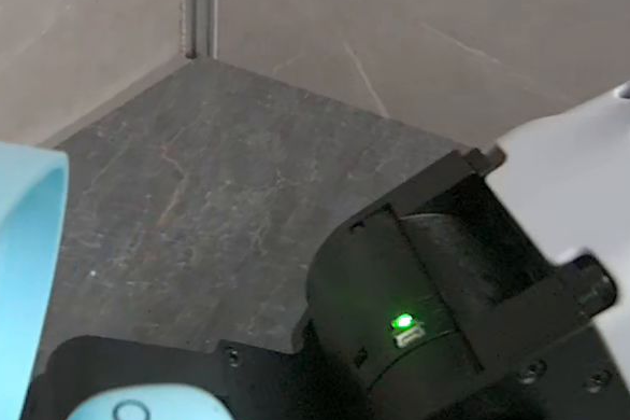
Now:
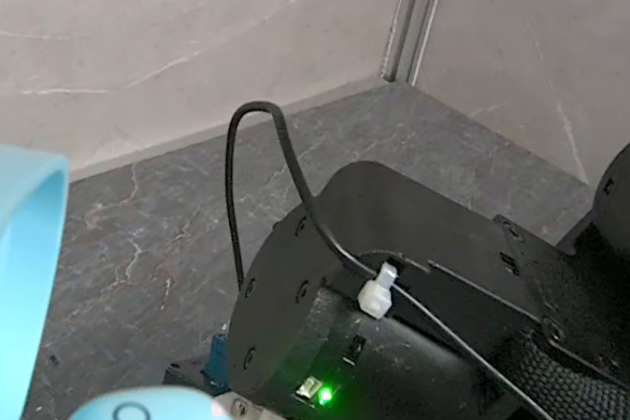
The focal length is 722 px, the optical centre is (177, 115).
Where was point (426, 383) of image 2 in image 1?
out of view
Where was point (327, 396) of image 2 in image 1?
out of view
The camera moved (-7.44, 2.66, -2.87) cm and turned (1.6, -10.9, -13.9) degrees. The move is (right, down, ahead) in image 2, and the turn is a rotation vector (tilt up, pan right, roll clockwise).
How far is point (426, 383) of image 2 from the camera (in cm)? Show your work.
In image 1: out of view, so can't triangulate
Depth by eye ≈ 17.2 cm
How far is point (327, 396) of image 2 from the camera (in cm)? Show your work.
In image 1: out of view, so can't triangulate
Depth by eye ≈ 17.4 cm
